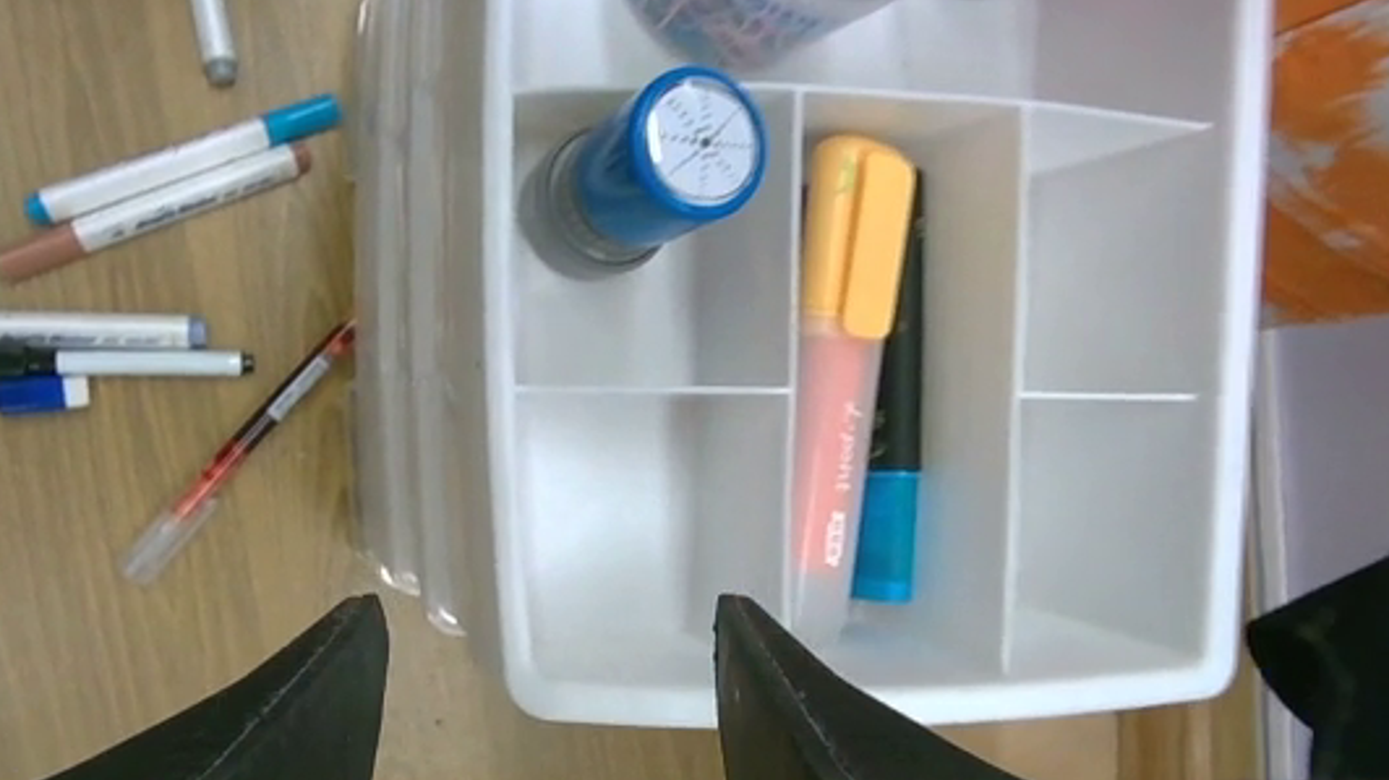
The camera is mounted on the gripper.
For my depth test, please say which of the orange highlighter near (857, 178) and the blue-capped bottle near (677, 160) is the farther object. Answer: The orange highlighter
